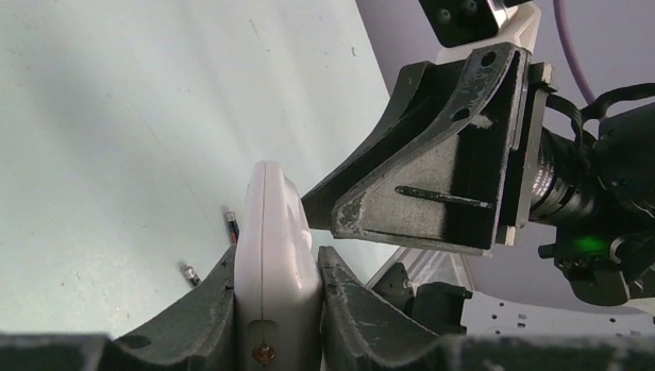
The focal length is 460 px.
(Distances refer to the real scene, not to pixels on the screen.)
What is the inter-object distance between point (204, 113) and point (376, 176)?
34.7 cm

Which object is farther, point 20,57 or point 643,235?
point 20,57

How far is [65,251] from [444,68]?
333 millimetres

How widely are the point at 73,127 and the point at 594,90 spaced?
0.68 metres

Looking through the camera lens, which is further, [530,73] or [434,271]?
[434,271]

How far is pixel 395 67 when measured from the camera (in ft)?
2.67

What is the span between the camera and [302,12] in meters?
0.65

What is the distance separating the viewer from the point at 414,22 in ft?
2.54

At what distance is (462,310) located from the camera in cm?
57.0

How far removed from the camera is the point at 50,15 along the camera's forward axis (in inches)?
15.28

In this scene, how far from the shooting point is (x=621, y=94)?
0.30m

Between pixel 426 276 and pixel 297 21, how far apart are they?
18.57 inches

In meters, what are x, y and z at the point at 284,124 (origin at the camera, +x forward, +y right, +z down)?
(0.594, -0.057, -0.078)

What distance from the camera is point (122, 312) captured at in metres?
0.40

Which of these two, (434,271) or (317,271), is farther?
(434,271)

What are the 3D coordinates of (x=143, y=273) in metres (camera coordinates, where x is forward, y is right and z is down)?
(0.422, -0.177, 0.085)

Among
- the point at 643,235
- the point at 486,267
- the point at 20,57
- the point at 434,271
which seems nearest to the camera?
the point at 643,235

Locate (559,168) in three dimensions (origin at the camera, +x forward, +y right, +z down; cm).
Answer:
(26.3, 12.7, -0.9)

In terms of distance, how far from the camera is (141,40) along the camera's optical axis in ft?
1.49

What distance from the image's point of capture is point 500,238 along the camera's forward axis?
8.86 inches

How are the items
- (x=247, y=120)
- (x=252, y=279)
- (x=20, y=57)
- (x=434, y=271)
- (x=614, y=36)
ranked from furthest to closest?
(x=434, y=271)
(x=614, y=36)
(x=247, y=120)
(x=20, y=57)
(x=252, y=279)

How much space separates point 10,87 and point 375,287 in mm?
522

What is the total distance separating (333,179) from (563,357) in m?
0.19
